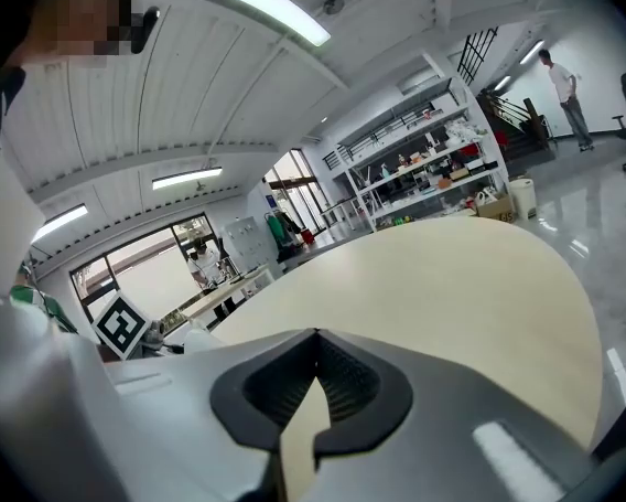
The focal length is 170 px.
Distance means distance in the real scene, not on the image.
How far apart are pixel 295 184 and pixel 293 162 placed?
0.838 metres

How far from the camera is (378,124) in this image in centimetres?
187.8

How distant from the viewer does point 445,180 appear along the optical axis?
155.7 cm

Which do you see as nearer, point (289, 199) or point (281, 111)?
point (281, 111)

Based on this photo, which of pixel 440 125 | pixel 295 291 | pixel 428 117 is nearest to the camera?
pixel 295 291

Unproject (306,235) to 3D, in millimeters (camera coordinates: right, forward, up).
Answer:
(-185, 5014, 471)

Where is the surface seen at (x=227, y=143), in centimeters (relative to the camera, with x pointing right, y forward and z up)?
(-144.6, 231.8, 176.8)

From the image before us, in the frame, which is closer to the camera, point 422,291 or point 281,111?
point 422,291

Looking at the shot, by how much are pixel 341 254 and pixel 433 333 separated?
597mm

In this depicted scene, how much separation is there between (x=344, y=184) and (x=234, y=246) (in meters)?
4.457

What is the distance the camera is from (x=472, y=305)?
6.84 inches

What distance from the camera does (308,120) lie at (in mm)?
2529

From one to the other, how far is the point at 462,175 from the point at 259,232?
4.099 metres

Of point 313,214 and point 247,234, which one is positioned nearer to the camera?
point 247,234

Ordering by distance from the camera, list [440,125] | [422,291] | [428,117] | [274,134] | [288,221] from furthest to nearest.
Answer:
[288,221]
[274,134]
[440,125]
[428,117]
[422,291]

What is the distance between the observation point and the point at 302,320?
0.395 metres

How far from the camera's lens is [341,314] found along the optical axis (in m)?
0.342

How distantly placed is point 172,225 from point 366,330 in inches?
172.69

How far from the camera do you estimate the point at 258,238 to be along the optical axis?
4.003 m

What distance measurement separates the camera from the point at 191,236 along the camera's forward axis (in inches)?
134.02

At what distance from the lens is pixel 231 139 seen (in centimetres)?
227.0

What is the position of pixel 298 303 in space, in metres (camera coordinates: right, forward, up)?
(-0.046, 0.496, -0.163)

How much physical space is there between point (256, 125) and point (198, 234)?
108.18 inches
